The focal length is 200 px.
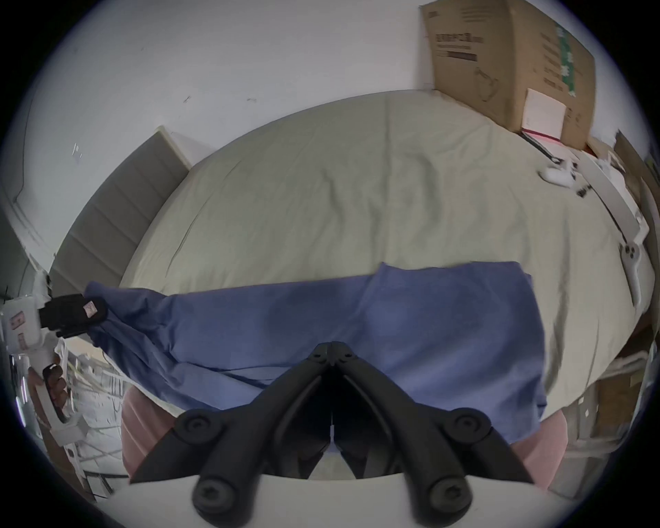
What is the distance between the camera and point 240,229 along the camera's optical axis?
0.33 m

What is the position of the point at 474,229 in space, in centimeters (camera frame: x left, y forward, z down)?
(-18.2, 20.0, -4.4)

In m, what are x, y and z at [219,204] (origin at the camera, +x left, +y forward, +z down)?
(0.277, 0.428, -0.151)

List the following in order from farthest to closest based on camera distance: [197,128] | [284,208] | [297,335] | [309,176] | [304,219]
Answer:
1. [197,128]
2. [309,176]
3. [284,208]
4. [304,219]
5. [297,335]

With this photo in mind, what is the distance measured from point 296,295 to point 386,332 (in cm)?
10.7

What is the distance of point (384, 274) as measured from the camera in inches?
8.06

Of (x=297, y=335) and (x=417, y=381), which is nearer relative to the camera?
(x=417, y=381)

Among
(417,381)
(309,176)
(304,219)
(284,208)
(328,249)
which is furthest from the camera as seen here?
(309,176)

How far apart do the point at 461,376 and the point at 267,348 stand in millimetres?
193

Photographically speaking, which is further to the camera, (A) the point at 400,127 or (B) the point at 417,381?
(A) the point at 400,127

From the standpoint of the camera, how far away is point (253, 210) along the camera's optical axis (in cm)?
35.3

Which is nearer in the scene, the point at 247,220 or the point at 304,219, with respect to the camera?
the point at 304,219

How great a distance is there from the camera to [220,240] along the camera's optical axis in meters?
0.34

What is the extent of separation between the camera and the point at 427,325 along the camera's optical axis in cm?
16.2

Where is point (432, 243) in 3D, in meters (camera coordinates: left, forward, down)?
(-0.120, 0.208, -0.024)

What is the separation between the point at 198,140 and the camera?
0.84 meters

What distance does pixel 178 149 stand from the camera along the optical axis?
0.84 m

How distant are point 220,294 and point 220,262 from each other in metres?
0.07

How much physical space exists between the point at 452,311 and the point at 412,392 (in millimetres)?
84

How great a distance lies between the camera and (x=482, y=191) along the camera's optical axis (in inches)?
8.85

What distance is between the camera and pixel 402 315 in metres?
0.17

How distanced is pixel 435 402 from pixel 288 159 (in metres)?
0.53

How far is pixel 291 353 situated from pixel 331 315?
5.7 cm
